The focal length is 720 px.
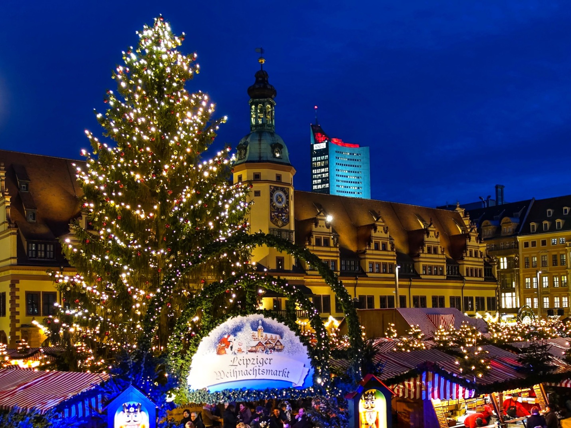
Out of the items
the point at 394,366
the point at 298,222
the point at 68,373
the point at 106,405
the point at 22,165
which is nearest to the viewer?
the point at 106,405

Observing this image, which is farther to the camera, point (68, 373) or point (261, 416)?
point (261, 416)

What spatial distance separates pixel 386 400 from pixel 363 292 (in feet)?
140

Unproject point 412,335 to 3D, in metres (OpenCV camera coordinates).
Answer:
(4.49, 4.33, 25.64)

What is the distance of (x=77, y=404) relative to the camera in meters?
12.1

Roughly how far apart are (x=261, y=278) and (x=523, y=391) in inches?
450

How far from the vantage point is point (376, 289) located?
56482 mm

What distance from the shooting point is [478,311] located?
66.5 metres

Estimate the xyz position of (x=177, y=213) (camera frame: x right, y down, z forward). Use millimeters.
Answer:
(-2906, -11, 19436)

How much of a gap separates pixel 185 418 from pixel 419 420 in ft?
20.1

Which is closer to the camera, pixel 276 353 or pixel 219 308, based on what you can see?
pixel 276 353

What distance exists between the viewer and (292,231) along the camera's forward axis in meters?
49.6

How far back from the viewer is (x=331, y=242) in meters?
54.1

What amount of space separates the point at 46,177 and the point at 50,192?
1.11 meters

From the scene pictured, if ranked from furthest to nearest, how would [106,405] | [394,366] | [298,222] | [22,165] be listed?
1. [298,222]
2. [22,165]
3. [394,366]
4. [106,405]

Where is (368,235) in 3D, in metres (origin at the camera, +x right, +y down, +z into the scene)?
(6.57, 1.70, 56.85)

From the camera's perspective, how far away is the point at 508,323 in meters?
36.2

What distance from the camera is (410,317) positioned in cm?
2797

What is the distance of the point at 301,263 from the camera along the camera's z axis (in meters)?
50.8

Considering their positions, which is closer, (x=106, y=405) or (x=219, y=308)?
(x=106, y=405)

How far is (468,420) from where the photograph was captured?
758 inches

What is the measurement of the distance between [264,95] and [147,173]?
99.8ft

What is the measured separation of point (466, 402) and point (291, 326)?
9.01 metres
